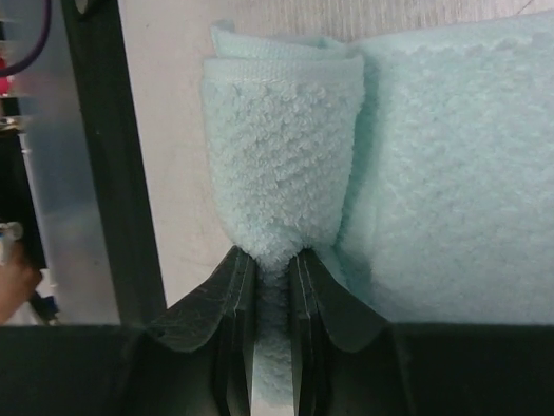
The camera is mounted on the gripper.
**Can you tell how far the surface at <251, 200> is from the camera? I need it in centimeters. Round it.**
13 cm

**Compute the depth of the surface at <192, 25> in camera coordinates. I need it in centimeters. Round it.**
21 cm

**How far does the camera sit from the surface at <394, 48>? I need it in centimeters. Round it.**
12 cm

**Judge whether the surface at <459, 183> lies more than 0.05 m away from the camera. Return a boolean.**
true

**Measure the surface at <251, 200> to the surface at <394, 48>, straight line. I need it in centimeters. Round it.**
6 cm

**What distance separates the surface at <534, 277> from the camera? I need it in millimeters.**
106 mm

